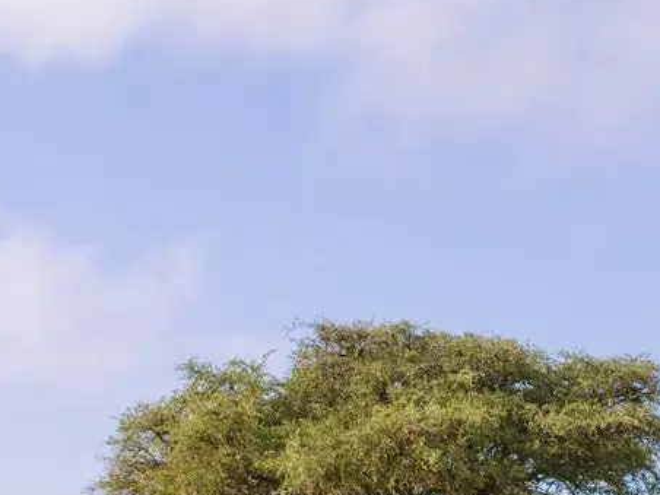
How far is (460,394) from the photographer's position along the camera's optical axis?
120ft

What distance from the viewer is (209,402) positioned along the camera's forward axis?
122ft

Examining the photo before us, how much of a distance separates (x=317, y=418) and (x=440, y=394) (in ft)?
13.2

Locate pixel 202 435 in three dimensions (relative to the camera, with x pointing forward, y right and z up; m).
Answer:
(37.00, -3.11, -4.69)

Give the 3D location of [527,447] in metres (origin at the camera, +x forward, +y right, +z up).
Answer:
(36.94, 4.99, -5.10)

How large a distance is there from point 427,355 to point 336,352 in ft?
8.69

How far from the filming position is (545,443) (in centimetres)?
3710

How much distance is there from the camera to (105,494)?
134 feet

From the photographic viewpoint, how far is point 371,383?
38494 millimetres

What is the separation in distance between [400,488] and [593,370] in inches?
254

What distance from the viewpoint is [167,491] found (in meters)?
37.7

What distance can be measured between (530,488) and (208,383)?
351 inches

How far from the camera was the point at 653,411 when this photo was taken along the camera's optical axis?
1501 inches

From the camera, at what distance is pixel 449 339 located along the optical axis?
129ft

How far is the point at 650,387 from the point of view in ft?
129

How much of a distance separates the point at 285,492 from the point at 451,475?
14.1 feet

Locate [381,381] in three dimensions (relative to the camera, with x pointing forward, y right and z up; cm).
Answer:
(3868, 136, -354)

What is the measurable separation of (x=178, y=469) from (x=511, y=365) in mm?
9101
